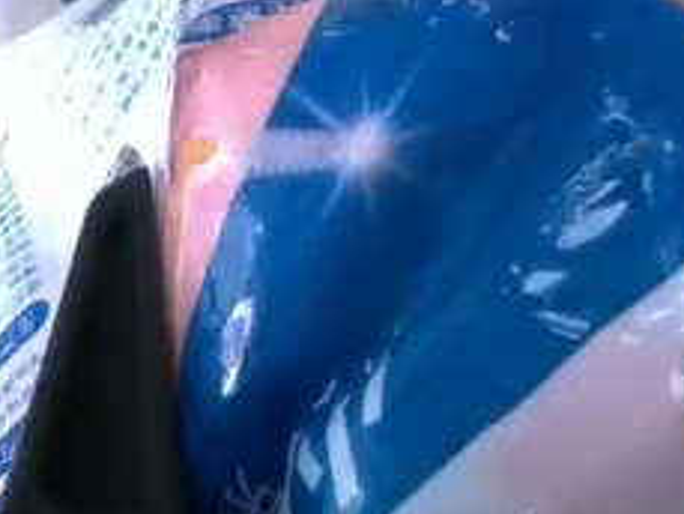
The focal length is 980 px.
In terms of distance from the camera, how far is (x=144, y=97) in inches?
4.38

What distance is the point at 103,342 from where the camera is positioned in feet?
0.288

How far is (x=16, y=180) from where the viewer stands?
0.434ft

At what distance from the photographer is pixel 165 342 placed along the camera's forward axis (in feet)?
0.291

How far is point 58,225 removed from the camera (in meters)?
0.119

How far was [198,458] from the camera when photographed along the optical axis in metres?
0.083

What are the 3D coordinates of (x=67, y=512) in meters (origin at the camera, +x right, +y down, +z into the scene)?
(-0.022, 0.020, 0.074)

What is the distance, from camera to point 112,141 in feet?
0.379

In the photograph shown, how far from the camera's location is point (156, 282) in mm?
94

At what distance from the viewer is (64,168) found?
0.122m
